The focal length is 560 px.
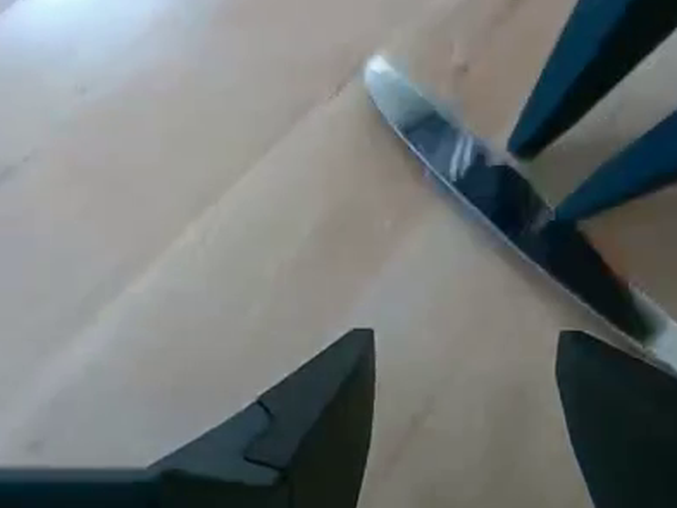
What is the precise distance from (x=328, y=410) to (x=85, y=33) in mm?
153

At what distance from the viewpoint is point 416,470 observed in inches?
4.90

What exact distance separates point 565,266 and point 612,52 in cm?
5.6

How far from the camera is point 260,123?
0.163 m

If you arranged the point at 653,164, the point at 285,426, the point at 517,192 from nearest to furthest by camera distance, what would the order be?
1. the point at 285,426
2. the point at 653,164
3. the point at 517,192

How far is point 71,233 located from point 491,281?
108 mm

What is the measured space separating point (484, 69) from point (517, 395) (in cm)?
9.9

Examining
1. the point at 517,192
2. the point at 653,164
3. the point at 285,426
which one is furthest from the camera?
the point at 517,192

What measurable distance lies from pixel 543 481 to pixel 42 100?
6.54 inches

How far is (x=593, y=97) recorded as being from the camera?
5.65 inches

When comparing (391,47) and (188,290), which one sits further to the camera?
(391,47)

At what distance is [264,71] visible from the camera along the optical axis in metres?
0.170

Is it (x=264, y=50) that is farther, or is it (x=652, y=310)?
(x=264, y=50)

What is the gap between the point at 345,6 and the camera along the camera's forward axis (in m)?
0.179

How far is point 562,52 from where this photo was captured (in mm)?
136

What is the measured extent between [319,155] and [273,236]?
0.027m

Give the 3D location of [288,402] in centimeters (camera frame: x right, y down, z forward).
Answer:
(-0.6, 2.0, 7.5)

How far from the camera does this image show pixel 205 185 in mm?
155

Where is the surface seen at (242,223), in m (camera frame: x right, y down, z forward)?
(-0.024, -0.008, 0.150)

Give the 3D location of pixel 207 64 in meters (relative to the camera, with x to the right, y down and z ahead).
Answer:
(-0.038, -0.056, 0.171)

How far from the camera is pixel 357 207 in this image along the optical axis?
151 millimetres

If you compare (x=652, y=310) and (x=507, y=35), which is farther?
(x=507, y=35)

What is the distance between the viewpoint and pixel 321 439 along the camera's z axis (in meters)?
0.068
